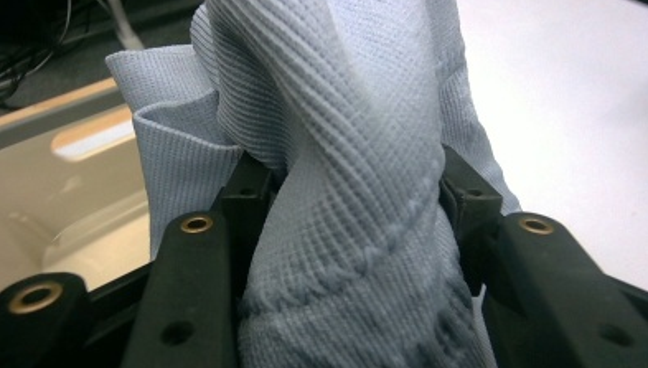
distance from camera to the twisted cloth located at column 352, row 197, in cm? 6.7 cm.
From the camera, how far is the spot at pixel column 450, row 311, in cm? 7.3 cm.
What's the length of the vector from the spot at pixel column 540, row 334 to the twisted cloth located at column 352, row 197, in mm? 37 mm.
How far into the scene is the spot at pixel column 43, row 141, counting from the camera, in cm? 20.4 cm.
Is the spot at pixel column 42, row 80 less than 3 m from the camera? Yes.
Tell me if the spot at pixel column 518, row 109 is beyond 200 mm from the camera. Yes.
